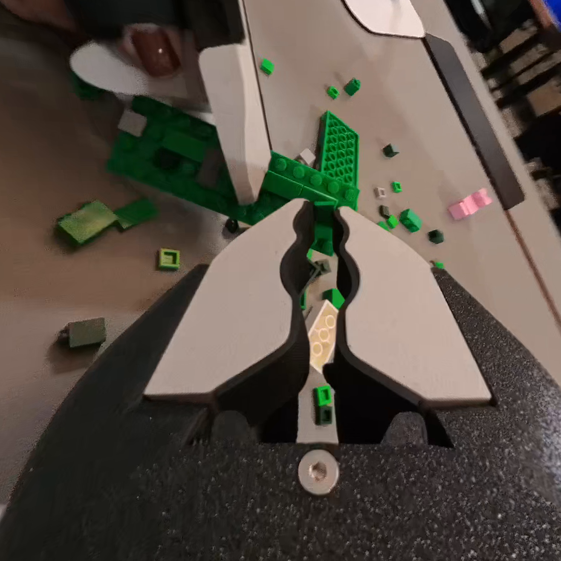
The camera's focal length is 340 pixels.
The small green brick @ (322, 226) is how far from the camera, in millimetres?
138 mm.

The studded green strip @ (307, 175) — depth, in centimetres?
13.8 cm.

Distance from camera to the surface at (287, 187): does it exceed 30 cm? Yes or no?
No.

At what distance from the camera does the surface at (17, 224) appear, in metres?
0.125 m.

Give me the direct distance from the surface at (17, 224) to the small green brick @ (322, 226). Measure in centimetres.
10.5 cm.

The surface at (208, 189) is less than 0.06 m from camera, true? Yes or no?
No.

